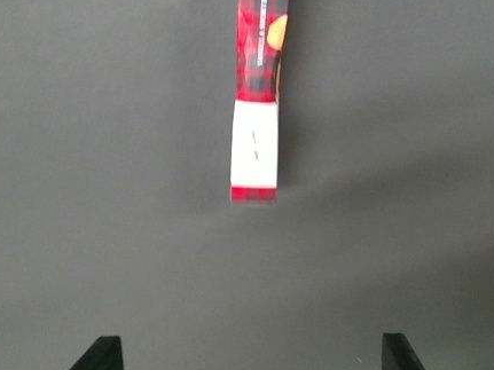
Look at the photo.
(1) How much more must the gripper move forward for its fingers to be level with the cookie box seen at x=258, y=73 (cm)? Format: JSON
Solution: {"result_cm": 22.1}
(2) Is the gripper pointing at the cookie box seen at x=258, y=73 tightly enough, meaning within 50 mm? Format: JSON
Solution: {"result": false}
